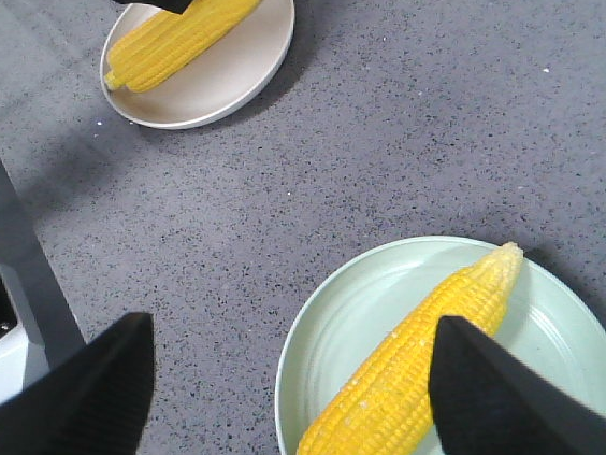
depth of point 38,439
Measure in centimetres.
7.6

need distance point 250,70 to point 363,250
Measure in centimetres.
20.1

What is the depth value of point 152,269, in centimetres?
41.9

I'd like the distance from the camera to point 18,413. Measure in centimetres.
8.1

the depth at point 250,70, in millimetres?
469

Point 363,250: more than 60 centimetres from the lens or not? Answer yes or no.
no

